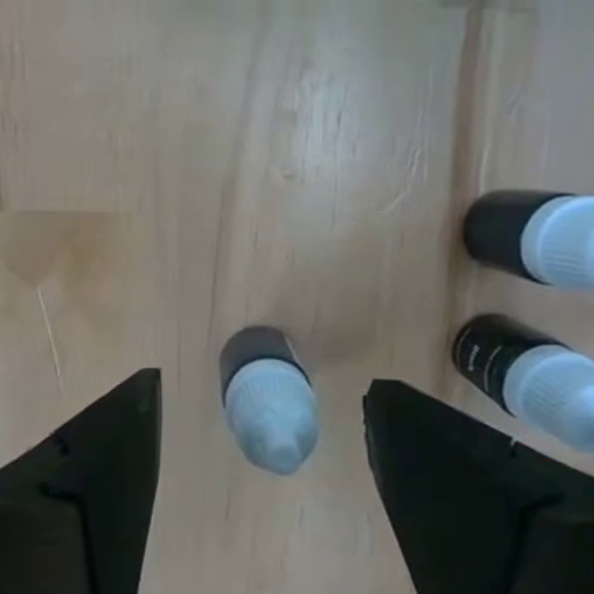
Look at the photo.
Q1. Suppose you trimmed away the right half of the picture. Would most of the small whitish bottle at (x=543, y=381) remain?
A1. no

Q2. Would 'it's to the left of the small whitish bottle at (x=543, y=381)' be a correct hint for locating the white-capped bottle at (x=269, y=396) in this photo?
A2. yes

